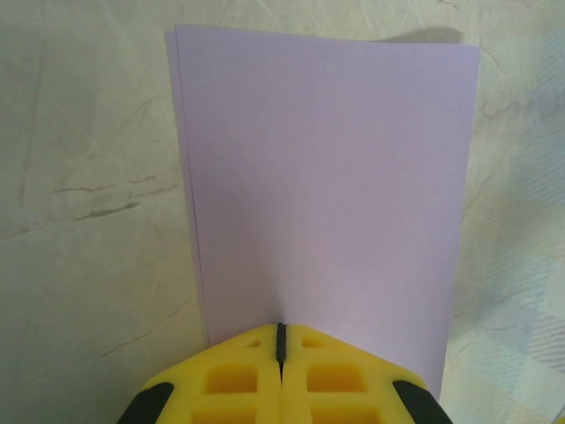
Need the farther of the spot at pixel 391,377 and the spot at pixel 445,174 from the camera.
the spot at pixel 445,174
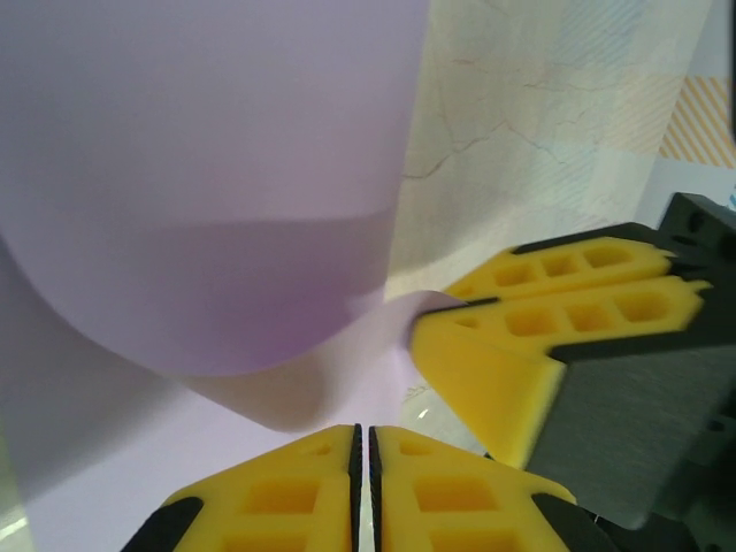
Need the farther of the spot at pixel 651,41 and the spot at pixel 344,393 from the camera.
the spot at pixel 651,41
